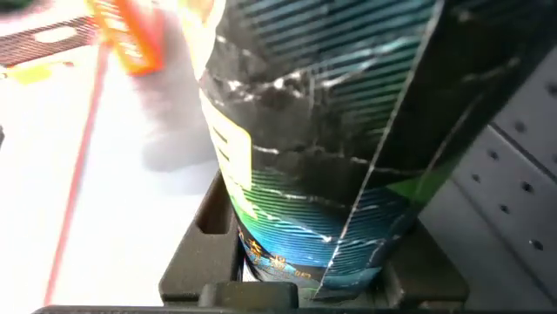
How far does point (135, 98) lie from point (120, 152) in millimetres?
80

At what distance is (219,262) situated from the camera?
0.076m

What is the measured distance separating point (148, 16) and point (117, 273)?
0.305 meters

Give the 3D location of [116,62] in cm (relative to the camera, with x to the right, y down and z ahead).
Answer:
(-21.3, -12.5, 37.9)

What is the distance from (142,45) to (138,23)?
0.023 meters

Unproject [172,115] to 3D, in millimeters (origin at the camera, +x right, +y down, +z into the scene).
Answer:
(-111, -43, 305)

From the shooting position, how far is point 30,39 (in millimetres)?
596

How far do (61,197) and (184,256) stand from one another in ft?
0.766

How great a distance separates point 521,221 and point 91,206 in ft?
1.018

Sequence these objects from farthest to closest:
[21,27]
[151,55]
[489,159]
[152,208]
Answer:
[21,27] → [151,55] → [152,208] → [489,159]

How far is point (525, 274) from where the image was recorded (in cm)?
17.4

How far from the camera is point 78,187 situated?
0.829 feet

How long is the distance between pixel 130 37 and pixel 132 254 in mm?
226

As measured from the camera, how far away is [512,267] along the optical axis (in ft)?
0.582

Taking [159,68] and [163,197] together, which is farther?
[159,68]

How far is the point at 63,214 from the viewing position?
0.773 feet

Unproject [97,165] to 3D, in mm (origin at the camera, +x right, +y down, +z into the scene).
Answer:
(-167, 9, 266)

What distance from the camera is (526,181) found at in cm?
15.8

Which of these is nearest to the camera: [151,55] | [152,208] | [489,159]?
[489,159]

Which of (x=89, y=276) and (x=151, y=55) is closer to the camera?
(x=89, y=276)

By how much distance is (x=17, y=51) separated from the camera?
60.1 cm

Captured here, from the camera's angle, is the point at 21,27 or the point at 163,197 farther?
the point at 21,27

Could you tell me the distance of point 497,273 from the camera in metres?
0.177
